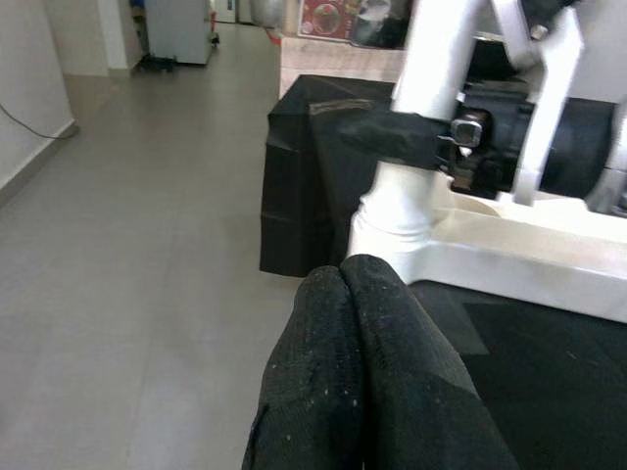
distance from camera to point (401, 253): 10.8 in
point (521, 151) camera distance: 6.9 in
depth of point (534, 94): 6.9 in
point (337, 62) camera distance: 48.2 in
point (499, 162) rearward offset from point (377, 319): 4.3 in
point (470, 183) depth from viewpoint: 7.5 in
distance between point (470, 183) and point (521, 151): 1.0 in
